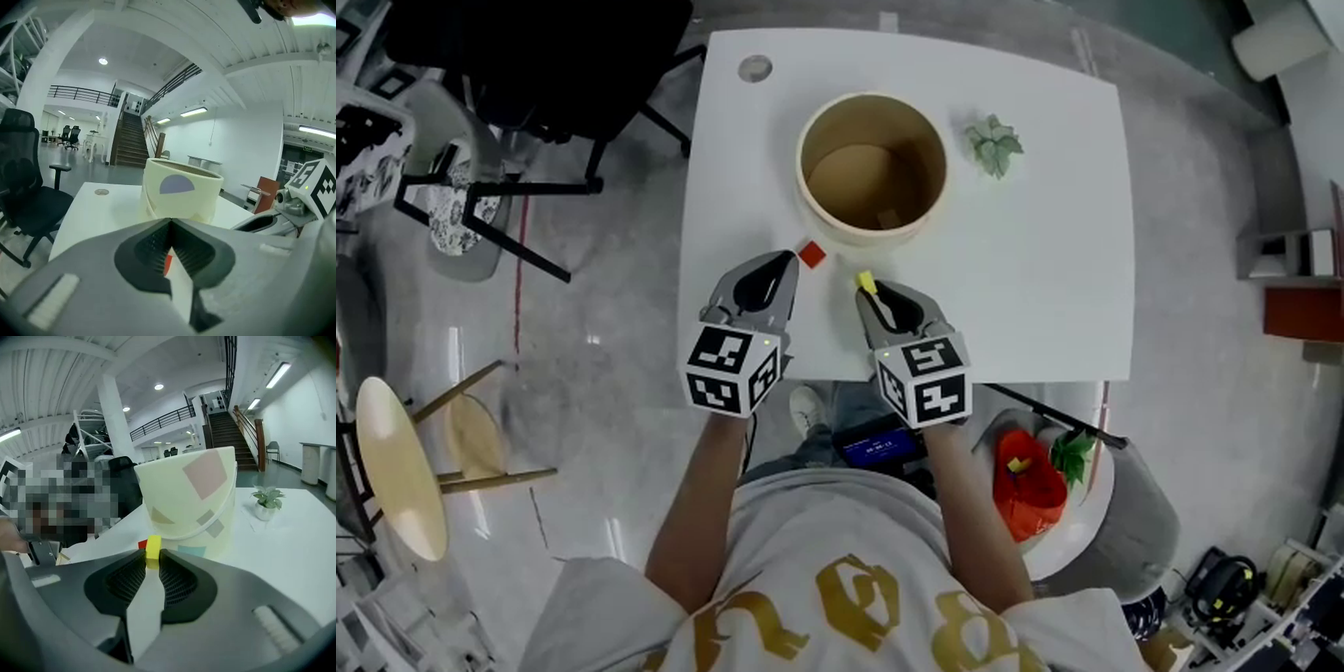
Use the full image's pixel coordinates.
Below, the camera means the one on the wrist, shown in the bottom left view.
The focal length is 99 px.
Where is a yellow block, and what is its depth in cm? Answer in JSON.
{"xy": [154, 549], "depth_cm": 8.7}
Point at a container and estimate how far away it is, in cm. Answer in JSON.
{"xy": [192, 500], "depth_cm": 10.7}
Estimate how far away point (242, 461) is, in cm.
200.8
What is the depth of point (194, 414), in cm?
447.2
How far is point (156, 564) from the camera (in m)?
0.08
